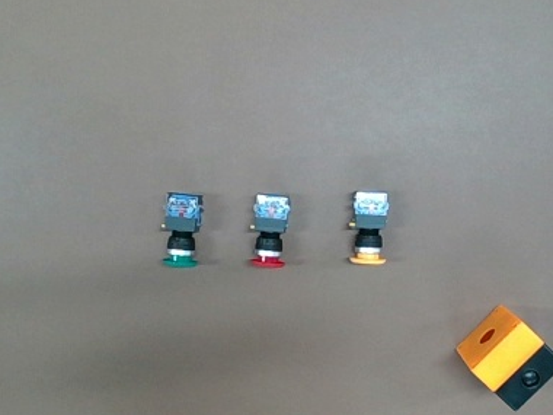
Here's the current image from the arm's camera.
Prompt: Can you tell how far the spot at pixel [208, 233] is from the camera? [metres] Leave out the unit.
Response: 0.636

Prompt: How much distance separates the camera from the spot at pixel [301, 179]? [metres] Leave out the unit.
Response: 0.622

Prompt: How far is the spot at pixel [76, 245] from where the picture was taken? [metres] Leave out the unit.
Response: 0.651

Prompt: How much distance separates the camera from the spot at pixel [3, 383]? [metres] Leave out the unit.
Response: 0.671

